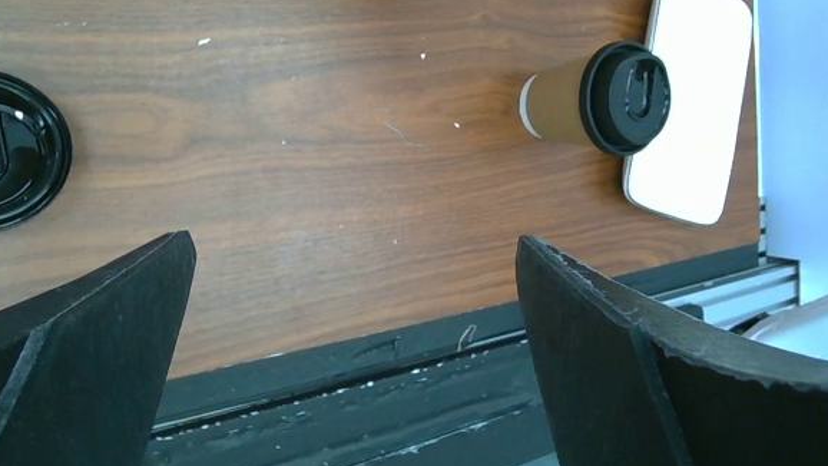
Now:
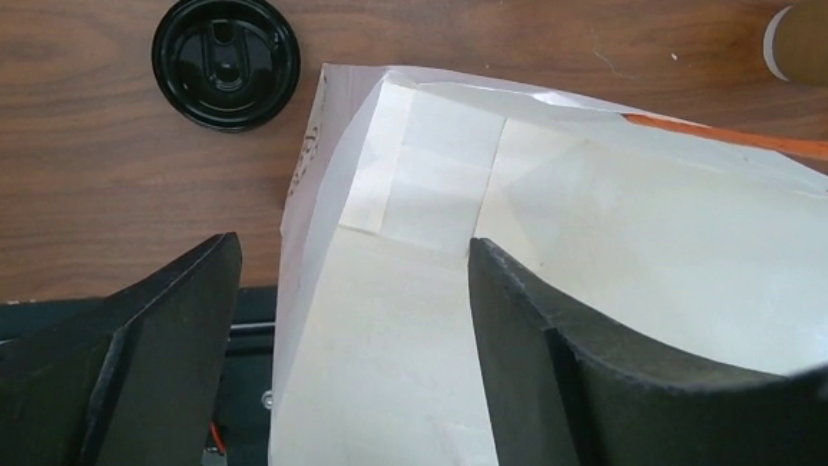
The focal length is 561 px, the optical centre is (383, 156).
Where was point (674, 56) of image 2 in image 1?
[456, 125]
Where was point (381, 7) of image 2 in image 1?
[167, 86]
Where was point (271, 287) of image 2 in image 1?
hidden
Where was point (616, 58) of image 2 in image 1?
[406, 128]
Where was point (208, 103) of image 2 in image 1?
out of view
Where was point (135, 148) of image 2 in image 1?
out of view
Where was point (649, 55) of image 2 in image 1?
[435, 124]
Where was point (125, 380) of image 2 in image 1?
on the gripper
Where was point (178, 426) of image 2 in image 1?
on the gripper
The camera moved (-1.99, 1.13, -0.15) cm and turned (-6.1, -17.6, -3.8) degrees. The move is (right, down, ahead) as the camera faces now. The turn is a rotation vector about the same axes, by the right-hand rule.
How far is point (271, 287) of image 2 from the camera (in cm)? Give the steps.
Match in image 1: hidden, so can't triangulate
Depth ~ 40.7 cm
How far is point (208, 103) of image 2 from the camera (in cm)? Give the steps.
Match in image 1: out of view, so can't triangulate
Depth ~ 35.6 cm
